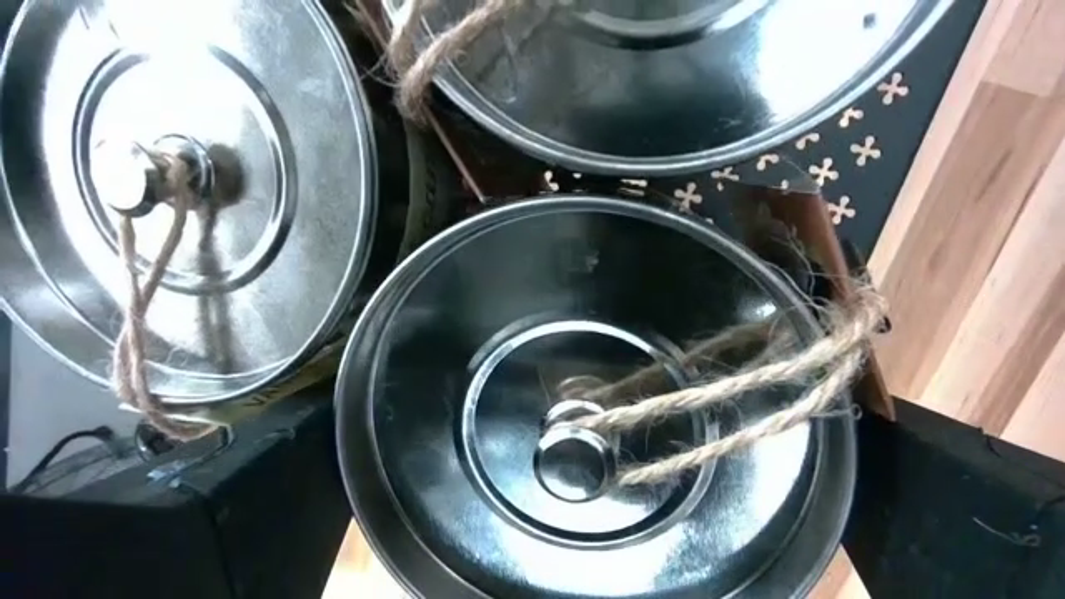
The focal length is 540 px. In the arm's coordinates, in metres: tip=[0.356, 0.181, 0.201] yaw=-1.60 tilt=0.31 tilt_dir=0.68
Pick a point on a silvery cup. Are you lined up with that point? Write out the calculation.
Silvery cup: pixel (573, 468)
Going straight down, the gripper lands at: (585, 400)
Gap right in the picture ≈ 0.001 m
Gap up in the picture ≈ -0.002 m
Picture right, in the arm's axes = (cos(yaw), sin(yaw)) = (cos(-1.60), sin(-1.60)) = (-0.029, -1.000)
Picture up, in the arm's axes = (-sin(yaw), cos(yaw)) = (1.000, -0.029)
Move = gap right * picture right + gap up * picture up = 0.001 * (-0.029, -1.000) + (-0.002) * (1.000, -0.029) = (-0.002, -0.001) m
Goal = tip + move = (0.356, 0.181) + (-0.002, -0.001) = (0.354, 0.180) m
Length of the move = sqrt((-0.002)^2 + (-0.001)^2) = 0.002 m
Lined up (within 0.02 m)? 0.002 < 0.02, so yes
